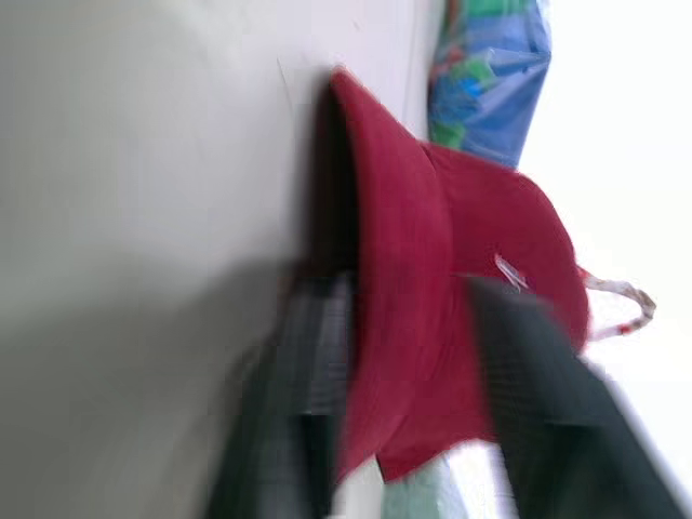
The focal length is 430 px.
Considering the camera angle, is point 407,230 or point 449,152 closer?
point 407,230

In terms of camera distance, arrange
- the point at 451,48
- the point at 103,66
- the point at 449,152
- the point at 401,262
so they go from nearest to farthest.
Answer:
the point at 103,66 → the point at 401,262 → the point at 449,152 → the point at 451,48

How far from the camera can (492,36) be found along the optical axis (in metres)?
0.42

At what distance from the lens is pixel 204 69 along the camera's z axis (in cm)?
7.4

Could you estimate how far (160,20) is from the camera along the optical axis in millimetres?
66

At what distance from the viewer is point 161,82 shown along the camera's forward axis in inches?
2.64

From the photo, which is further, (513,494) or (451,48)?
(451,48)

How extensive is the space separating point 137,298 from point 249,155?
0.04 meters

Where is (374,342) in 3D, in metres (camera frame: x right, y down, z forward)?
(0.007, 0.018, 0.094)

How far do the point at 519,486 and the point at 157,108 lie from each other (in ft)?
0.27

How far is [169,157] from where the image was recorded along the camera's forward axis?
69 millimetres

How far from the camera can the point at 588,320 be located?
0.20 m

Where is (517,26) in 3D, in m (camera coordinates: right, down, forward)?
(0.173, -0.229, 0.415)

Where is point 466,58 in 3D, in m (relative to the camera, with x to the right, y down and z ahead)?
(0.125, -0.201, 0.424)

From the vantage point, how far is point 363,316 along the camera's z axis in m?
0.09

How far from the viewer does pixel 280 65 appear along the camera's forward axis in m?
0.10

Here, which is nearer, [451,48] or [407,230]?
[407,230]

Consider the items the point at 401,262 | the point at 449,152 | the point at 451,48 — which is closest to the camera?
the point at 401,262

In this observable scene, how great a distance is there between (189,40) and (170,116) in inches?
0.54

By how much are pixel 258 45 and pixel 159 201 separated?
0.04m

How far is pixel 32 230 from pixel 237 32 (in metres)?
0.05

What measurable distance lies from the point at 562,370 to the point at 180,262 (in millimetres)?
65

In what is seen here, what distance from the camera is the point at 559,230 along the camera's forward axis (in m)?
0.19
